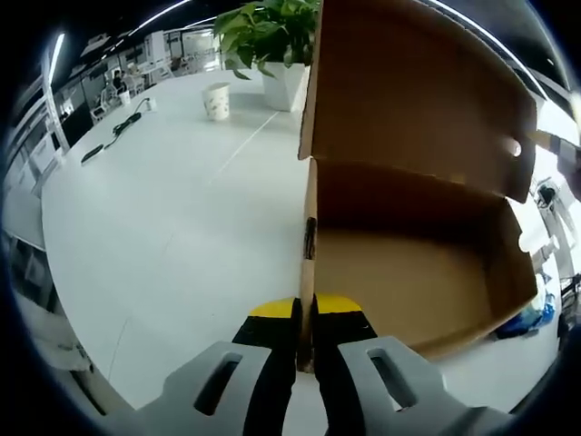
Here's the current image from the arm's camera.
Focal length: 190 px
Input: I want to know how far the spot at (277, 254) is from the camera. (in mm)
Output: 197 millimetres
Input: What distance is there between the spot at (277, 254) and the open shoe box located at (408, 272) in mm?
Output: 149 millimetres
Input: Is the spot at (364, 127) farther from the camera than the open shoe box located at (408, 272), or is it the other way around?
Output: The open shoe box located at (408, 272)
